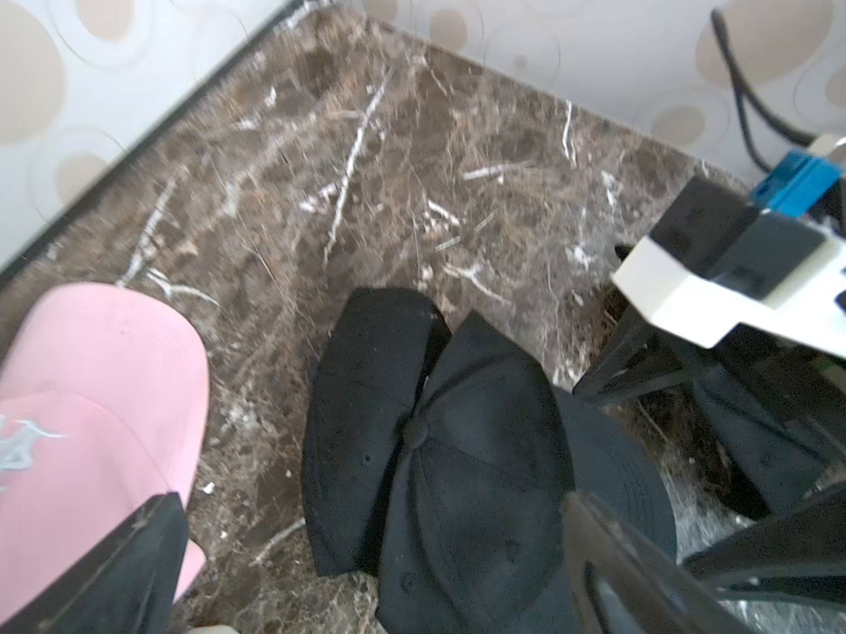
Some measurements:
can u tell if the pink cap at (78, 365) is left or right of gripper left
Forward gap along the approach axis between gripper tips and the pink cap at (78, 365) (meters)? Number only. 0.156
